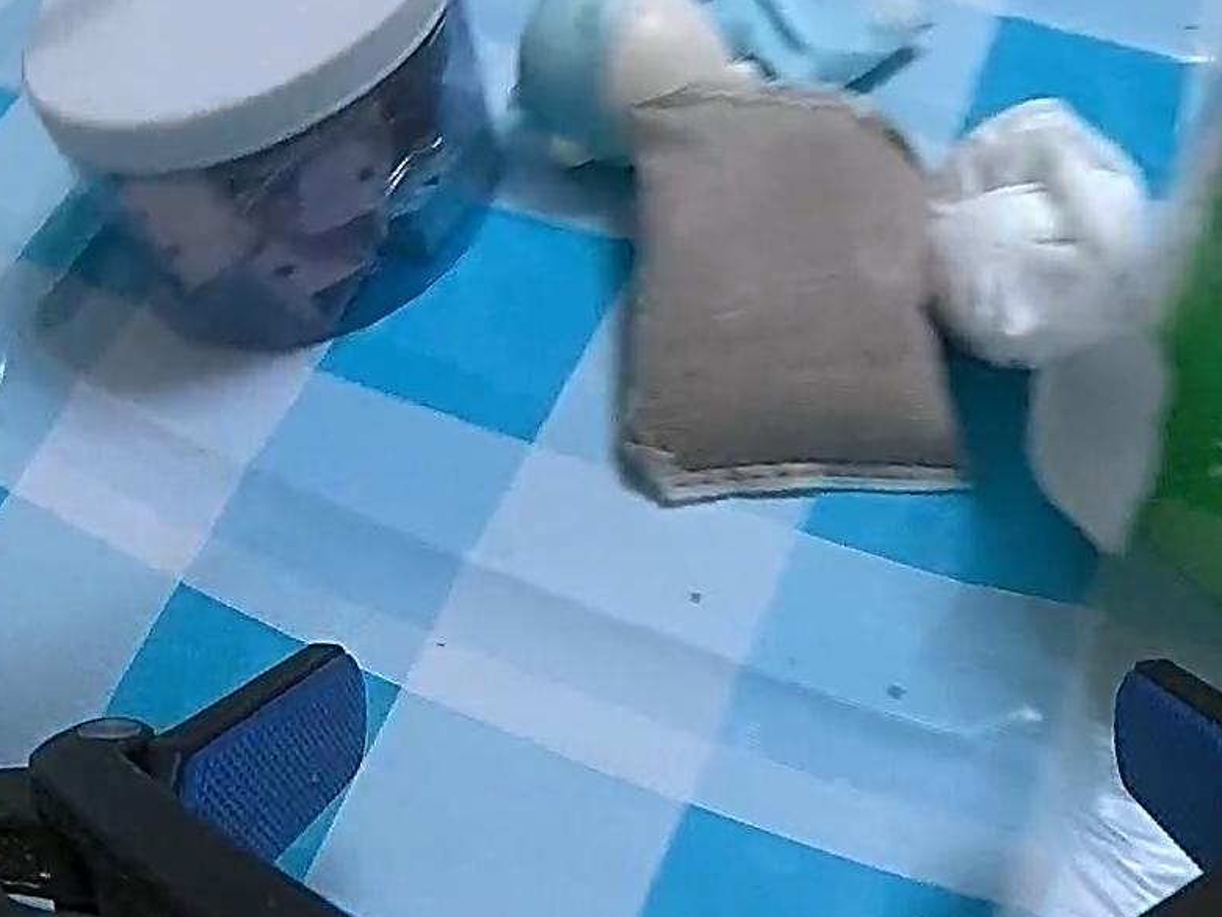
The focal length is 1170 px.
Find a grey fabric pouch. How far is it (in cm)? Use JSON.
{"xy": [780, 326], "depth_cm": 21.8}
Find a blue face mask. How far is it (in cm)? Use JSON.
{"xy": [798, 0], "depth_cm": 27.4}
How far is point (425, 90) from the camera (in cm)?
22.6
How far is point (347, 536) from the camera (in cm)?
21.8
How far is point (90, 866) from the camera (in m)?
0.08
